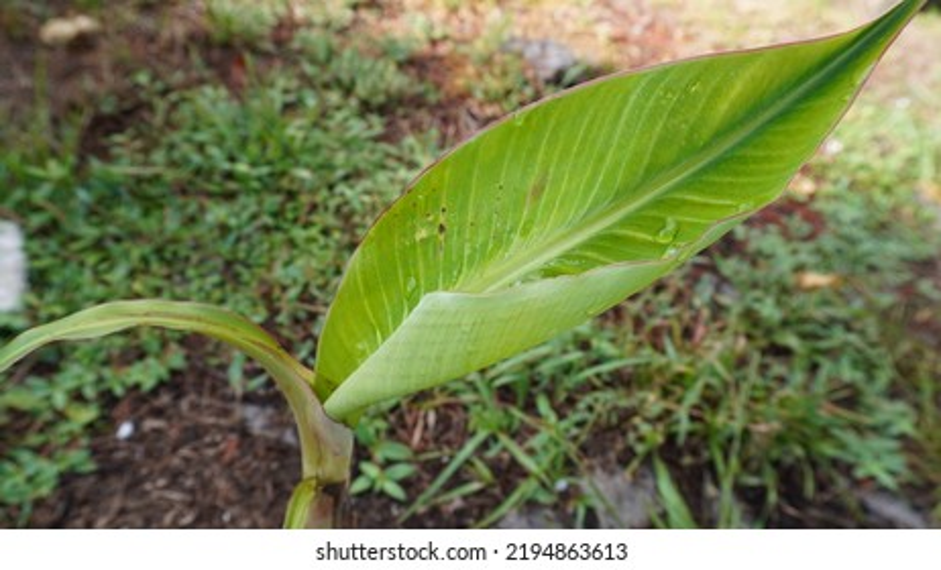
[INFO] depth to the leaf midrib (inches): 20.5
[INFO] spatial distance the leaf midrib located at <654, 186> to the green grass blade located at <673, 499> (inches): 12.5
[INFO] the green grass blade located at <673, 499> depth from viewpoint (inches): 30.0
